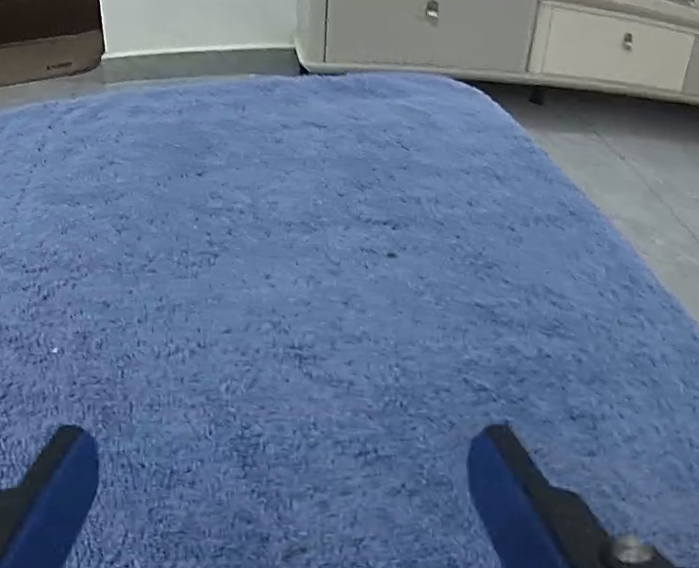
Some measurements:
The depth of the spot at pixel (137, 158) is 13.0 in.
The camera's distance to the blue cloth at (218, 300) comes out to 9.6 in.
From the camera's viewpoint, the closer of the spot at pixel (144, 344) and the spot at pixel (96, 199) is the spot at pixel (144, 344).
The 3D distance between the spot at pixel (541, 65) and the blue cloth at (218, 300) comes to 59.5 in.
